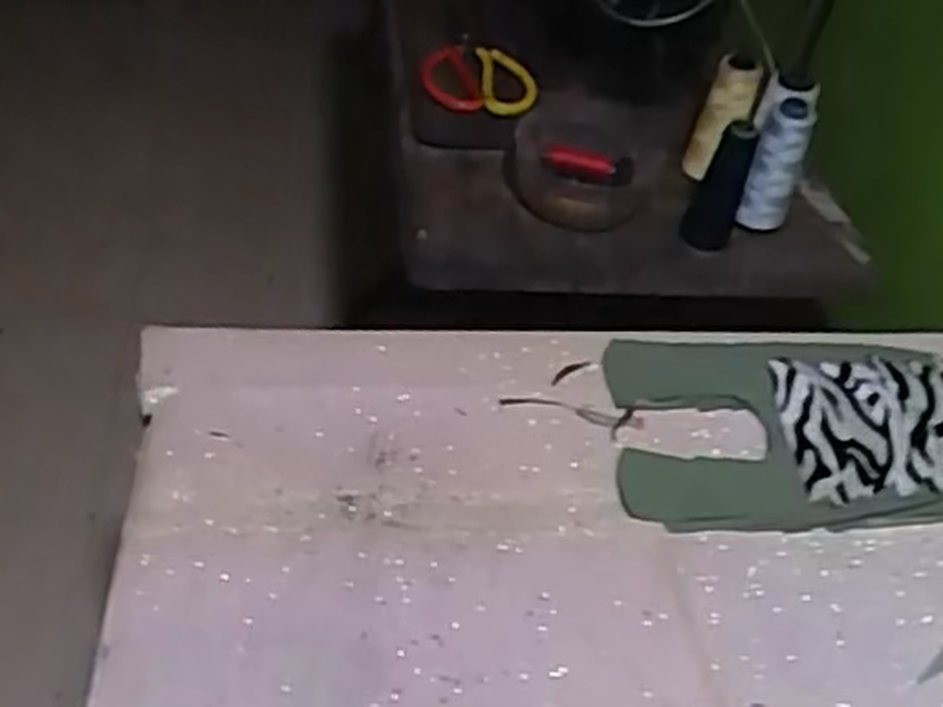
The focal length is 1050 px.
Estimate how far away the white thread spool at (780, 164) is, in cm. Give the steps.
Edges: (796, 97), (756, 232)
Real size ≈ 11.5 cm
Size in the image = √((796 - 756)² + (232 - 97)²) = 141 px
Depth = focal length · real size / size in the image = 1050 · 11.5 / 141 = 85.6 cm
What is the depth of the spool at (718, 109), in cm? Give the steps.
Edges: (747, 55), (696, 181)
Real size ≈ 11.7 cm
Size in the image = √((747 - 696)² + (181 - 55)²) = 136 px
Depth = focal length · real size / size in the image = 1050 · 11.7 / 136 = 90.3 cm
